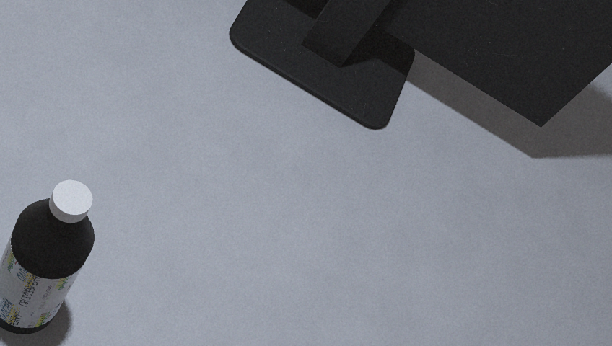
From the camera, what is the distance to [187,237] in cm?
99.7

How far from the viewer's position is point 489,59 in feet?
3.767

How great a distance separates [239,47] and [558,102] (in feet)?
1.242

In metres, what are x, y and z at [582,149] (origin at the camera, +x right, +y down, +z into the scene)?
(0.372, -0.031, 1.328)

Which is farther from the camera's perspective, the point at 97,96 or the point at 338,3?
the point at 338,3

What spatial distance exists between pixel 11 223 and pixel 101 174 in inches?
4.24

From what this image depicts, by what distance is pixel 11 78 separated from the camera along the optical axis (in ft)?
3.300

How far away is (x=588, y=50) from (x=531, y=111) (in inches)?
4.61

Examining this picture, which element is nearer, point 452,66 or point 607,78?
point 452,66

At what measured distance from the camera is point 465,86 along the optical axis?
1293mm

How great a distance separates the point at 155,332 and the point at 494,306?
1.324 ft

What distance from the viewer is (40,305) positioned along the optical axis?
82.8 cm

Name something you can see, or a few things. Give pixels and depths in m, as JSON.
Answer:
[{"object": "bottle", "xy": [45, 257], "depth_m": 0.765}]

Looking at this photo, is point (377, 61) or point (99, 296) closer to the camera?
point (99, 296)

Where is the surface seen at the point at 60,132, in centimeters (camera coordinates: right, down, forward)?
(-24.8, -4.1, 99.8)

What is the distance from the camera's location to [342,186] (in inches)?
43.99

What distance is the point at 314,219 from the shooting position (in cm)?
107.6

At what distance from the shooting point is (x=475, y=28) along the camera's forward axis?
1123 millimetres
